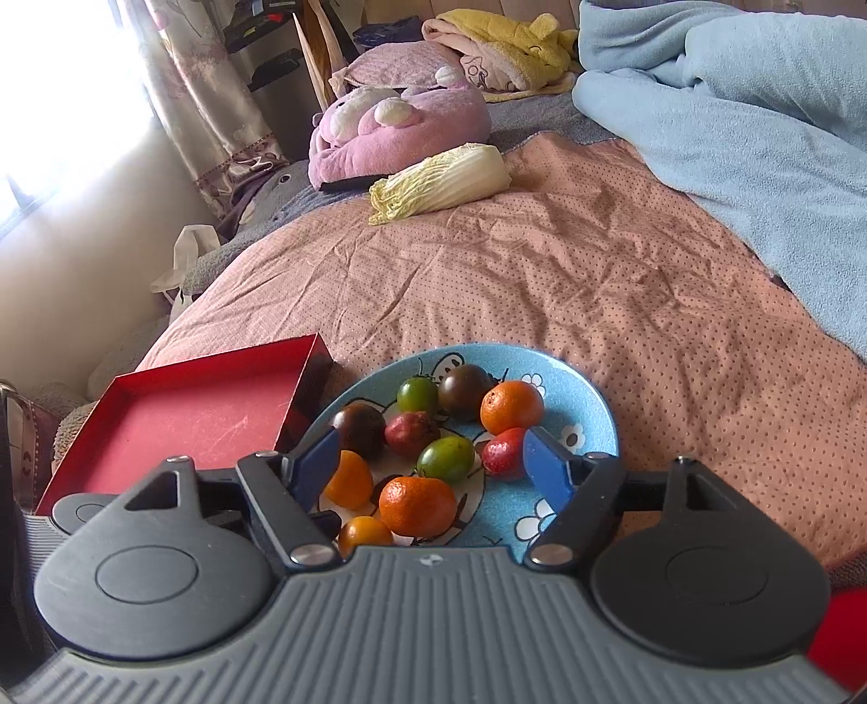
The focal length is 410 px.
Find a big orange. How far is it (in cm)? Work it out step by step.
Location: (513, 404)
Edges: (480, 413), (542, 398)
Size in the image = sqrt((542 - 480)**2 + (413 - 398)**2) = 64 px
Physical size ~ 3.8 cm
Distance from the camera = focal length * physical size / size in the image = 410 * 3.8 / 64 = 24.3 cm
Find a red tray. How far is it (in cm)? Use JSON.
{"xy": [215, 409], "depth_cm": 35.4}
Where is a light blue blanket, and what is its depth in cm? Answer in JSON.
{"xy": [745, 111], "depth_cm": 27.2}
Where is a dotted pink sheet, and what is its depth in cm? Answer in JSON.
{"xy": [591, 265], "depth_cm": 34.4}
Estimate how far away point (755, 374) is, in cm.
20.3
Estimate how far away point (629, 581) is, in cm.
4.6
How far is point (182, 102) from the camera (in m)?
1.23
